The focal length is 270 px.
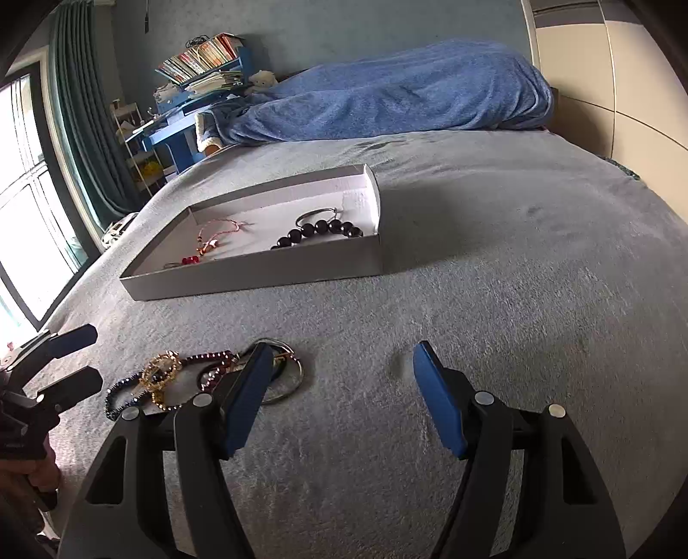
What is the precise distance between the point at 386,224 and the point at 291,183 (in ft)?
0.523

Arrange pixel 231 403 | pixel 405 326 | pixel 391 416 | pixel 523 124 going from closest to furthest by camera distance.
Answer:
pixel 231 403 < pixel 391 416 < pixel 405 326 < pixel 523 124

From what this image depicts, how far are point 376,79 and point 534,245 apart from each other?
965mm

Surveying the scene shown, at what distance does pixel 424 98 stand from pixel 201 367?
96.0 cm

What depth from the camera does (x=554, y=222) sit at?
21.9 centimetres

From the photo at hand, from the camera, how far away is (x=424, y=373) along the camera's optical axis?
10.2 cm

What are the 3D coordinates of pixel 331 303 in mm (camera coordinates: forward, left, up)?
(193, 7, -16)

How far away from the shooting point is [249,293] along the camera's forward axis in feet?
0.723

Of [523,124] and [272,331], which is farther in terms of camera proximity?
[523,124]

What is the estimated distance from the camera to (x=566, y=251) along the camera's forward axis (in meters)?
0.182

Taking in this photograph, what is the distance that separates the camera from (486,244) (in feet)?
0.696

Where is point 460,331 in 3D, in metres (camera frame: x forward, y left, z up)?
(0.152, -0.075, -0.031)

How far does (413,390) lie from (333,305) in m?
0.086

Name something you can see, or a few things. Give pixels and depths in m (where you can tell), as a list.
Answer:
- black bead bracelet [318, 230]
- grey fleece cover [516, 301]: 0.158 m
- shallow grey tray [258, 277]: 0.214 m
- pink cord bracelet [217, 230]
- dark red bead strand [211, 359]
- blue bead bracelet [118, 398]

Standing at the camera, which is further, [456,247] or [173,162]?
[173,162]

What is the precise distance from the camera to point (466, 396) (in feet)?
0.249

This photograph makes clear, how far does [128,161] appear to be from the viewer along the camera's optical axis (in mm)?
1417

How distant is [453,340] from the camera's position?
0.486 ft
